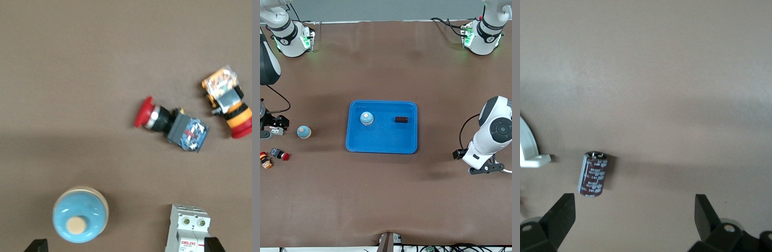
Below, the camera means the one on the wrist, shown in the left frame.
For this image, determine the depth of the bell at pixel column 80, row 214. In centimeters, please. around 28.5 centimeters
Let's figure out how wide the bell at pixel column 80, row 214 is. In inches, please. around 2.4 inches
